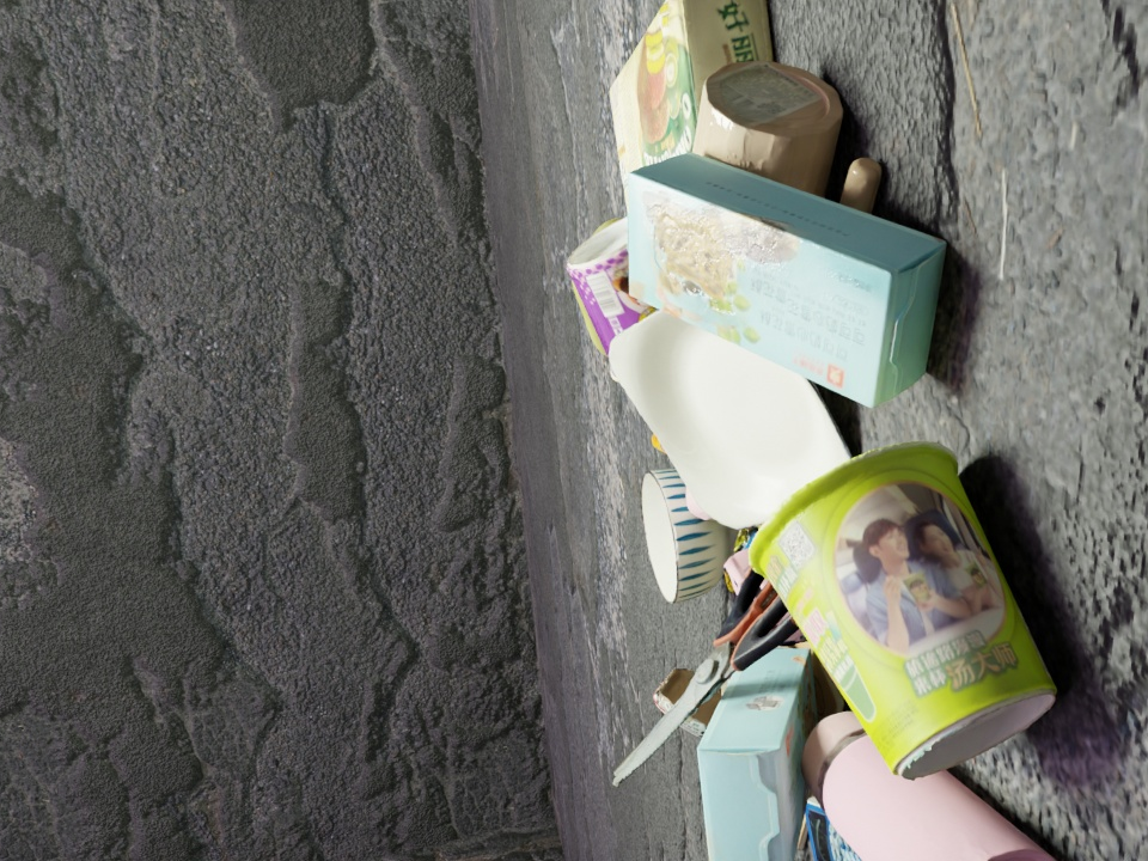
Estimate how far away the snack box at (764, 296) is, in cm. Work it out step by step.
Edges: (626, 218), (933, 330)
Actual span: about 16.9 cm
Span in the image = sqrt((933 - 626)^2 + (330 - 218)^2) = 327 px
Focal length: about 1100 px
Distance from the camera = focal length * actual span / span in the image = 1100 * 16.9 / 327 = 56.9 cm
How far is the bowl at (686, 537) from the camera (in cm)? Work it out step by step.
Edges: (673, 469), (673, 602)
Actual span: about 11.6 cm
Span in the image = 602 - 469 = 133 px
Distance from the camera = focal length * actual span / span in the image = 1100 * 11.6 / 133 = 95.9 cm
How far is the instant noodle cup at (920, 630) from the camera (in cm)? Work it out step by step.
Edges: (832, 469), (974, 756)
Actual span: about 14.7 cm
Span in the image = sqrt((974 - 832)^2 + (756 - 469)^2) = 320 px
Distance from the camera = focal length * actual span / span in the image = 1100 * 14.7 / 320 = 50.5 cm
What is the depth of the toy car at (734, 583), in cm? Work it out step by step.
Edges: (743, 548), (802, 646)
Actual span: about 7.9 cm
Span in the image = sqrt((802 - 743)^2 + (646 - 548)^2) = 114 px
Distance from the camera = focal length * actual span / span in the image = 1100 * 7.9 / 114 = 76.2 cm
